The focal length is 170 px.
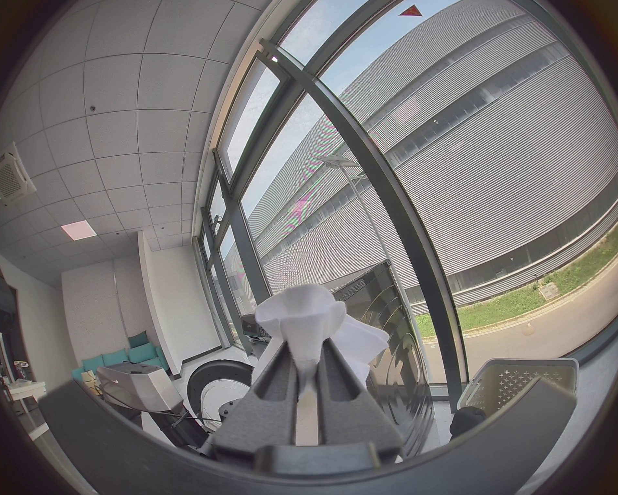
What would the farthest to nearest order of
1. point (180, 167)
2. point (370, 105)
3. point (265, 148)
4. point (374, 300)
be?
point (180, 167) > point (265, 148) > point (370, 105) > point (374, 300)

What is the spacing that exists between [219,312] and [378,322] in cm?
412.7

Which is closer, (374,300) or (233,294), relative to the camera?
(374,300)

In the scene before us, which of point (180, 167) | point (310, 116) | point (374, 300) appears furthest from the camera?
point (180, 167)

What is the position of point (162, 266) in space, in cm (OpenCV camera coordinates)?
(-359.5, 45.3, 332.5)

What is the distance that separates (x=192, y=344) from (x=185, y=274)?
1721 millimetres

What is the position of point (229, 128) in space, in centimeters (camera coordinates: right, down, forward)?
(-95.6, -144.6, 167.0)

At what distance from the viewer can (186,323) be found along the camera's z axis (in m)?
3.22

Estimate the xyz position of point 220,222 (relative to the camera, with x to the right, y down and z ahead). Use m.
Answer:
(-1.350, -0.384, 2.398)

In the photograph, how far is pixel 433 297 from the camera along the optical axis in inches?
20.47

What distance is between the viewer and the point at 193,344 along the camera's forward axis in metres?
3.13

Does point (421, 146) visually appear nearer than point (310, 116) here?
Yes

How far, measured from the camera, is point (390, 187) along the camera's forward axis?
1.866 ft

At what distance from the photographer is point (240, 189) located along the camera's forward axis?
1.71 meters

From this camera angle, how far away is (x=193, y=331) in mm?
3249

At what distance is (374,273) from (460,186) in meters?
0.48

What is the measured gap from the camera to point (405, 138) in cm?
59.5

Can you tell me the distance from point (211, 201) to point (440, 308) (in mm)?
3401

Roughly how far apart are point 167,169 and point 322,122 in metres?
2.32

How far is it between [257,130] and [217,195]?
1640 millimetres

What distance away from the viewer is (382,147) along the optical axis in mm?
676

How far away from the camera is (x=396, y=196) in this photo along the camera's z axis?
0.56m
